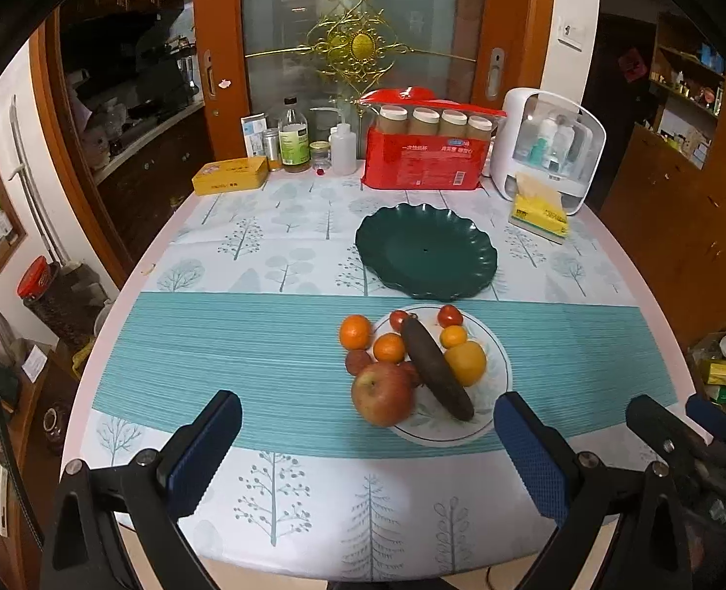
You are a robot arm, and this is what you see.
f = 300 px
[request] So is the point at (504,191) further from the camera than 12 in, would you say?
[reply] Yep.
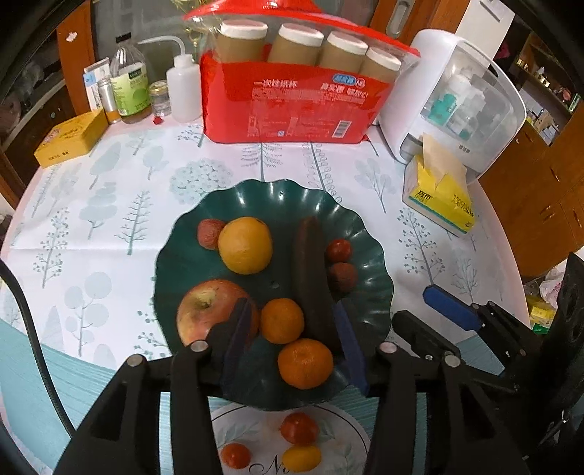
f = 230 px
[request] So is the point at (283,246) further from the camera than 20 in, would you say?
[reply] Nope.
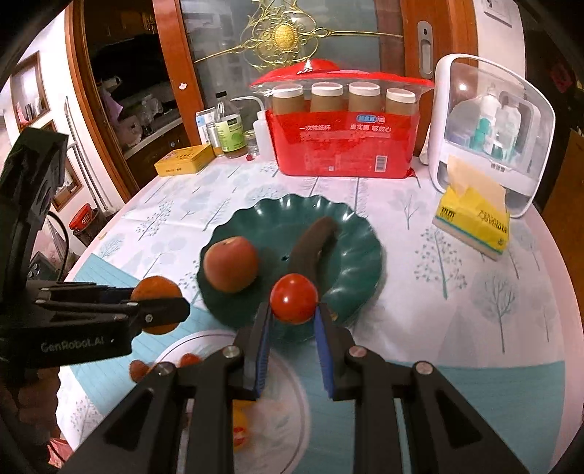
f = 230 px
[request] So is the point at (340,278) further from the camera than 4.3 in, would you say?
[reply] Yep.
